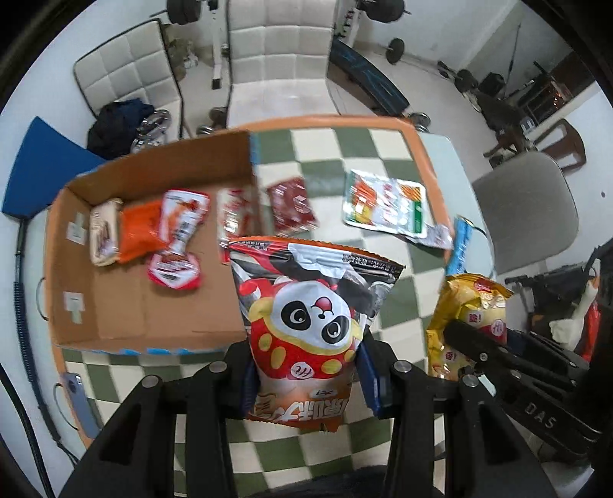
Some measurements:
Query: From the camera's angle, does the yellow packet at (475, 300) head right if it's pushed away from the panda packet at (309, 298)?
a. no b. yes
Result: b
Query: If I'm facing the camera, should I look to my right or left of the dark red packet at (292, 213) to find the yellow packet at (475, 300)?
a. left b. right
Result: a
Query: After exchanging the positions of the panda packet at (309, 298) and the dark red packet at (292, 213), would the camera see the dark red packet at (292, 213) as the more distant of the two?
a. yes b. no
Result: b
